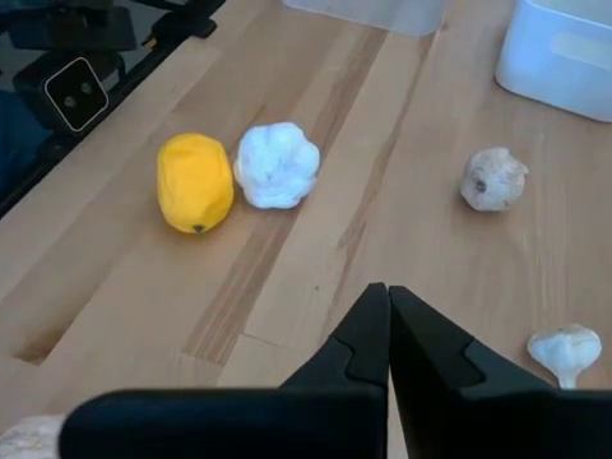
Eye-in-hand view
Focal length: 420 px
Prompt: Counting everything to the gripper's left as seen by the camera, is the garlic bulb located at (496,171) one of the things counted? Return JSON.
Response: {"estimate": "no"}

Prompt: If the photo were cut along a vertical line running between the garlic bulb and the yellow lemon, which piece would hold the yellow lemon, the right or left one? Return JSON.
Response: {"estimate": "left"}

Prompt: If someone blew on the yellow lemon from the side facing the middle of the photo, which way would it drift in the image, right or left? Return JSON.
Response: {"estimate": "left"}

